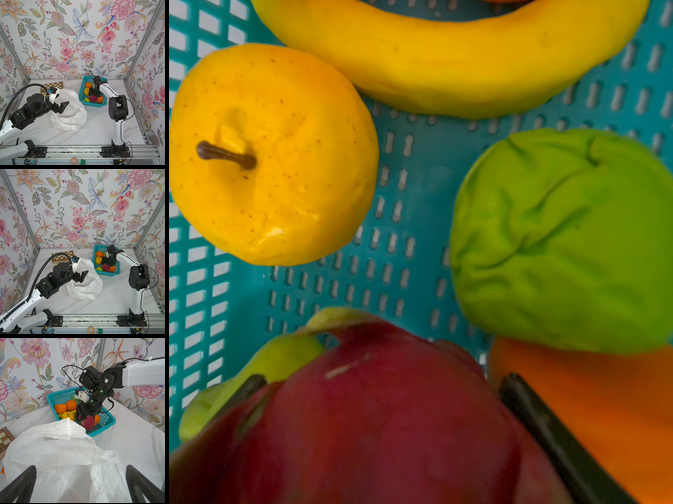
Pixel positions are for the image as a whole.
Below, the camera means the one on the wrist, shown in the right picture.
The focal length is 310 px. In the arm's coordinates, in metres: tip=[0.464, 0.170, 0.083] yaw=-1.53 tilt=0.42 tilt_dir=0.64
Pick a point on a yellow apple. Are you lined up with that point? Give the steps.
Yellow apple: at (272, 153)
Going straight down, the gripper lands at: (409, 301)
Gap right in the picture ≈ -0.032 m
Gap up in the picture ≈ 0.067 m
Picture right, in the arm's axes = (cos(yaw), sin(yaw)) = (cos(-1.53), sin(-1.53)) = (0.041, -0.999)
Picture up, in the arm's axes = (-sin(yaw), cos(yaw)) = (0.999, 0.041)
Move = gap right · picture right + gap up · picture up = -0.032 · (0.041, -0.999) + 0.067 · (0.999, 0.041) = (0.066, 0.035) m
New position = tip + move = (0.464, 0.170) + (0.066, 0.035) = (0.530, 0.205) m
Length of the move = √(0.066² + 0.035²) = 0.075 m
Lined up (within 0.02 m)? 0.075 ≥ 0.02, so no
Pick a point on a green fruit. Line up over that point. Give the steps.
Green fruit: at (569, 240)
Going straight down, the gripper lands at: (409, 301)
Gap right in the picture ≈ 0.052 m
Gap up in the picture ≈ 0.045 m
Picture right, in the arm's axes = (cos(yaw), sin(yaw)) = (cos(-1.53), sin(-1.53)) = (0.041, -0.999)
Picture up, in the arm's axes = (-sin(yaw), cos(yaw)) = (0.999, 0.041)
Move = gap right · picture right + gap up · picture up = 0.052 · (0.041, -0.999) + 0.045 · (0.999, 0.041) = (0.047, -0.050) m
New position = tip + move = (0.464, 0.170) + (0.047, -0.050) = (0.511, 0.120) m
Length of the move = √(0.047² + (-0.050)²) = 0.069 m
Lined up before the move (within 0.02 m)? 0.069 ≥ 0.02, so no
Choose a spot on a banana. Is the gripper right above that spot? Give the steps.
Banana: at (452, 61)
Going straight down, the gripper lands at: (409, 301)
Gap right in the picture ≈ 0.020 m
Gap up in the picture ≈ 0.098 m
Picture right, in the arm's axes = (cos(yaw), sin(yaw)) = (cos(-1.53), sin(-1.53)) = (0.041, -0.999)
Picture up, in the arm's axes = (-sin(yaw), cos(yaw)) = (0.999, 0.041)
Move = gap right · picture right + gap up · picture up = 0.020 · (0.041, -0.999) + 0.098 · (0.999, 0.041) = (0.099, -0.016) m
New position = tip + move = (0.464, 0.170) + (0.099, -0.016) = (0.563, 0.154) m
Length of the move = √(0.099² + (-0.016)²) = 0.100 m
Lined up (within 0.02 m)? 0.100 ≥ 0.02, so no
